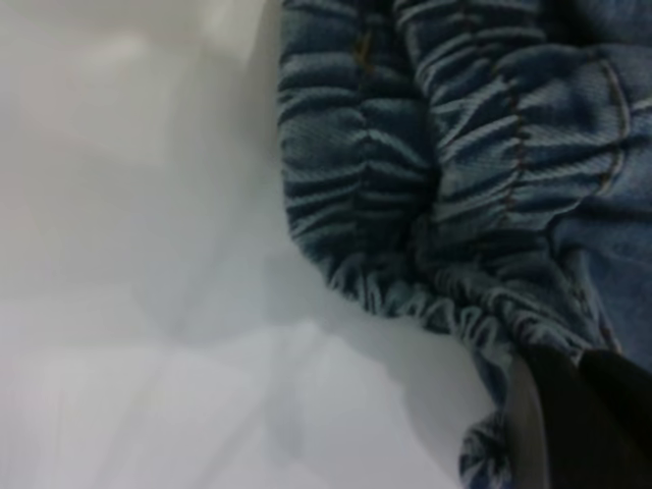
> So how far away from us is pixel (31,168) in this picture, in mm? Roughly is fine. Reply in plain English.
The distance between the lens and pixel (31,168) is 136 mm.
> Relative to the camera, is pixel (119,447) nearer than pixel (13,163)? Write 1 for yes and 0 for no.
0
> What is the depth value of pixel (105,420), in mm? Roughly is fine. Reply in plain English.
In this image, the depth of pixel (105,420) is roughly 165 mm.
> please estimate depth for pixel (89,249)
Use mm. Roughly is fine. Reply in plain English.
Pixel (89,249) is at a depth of 148 mm.
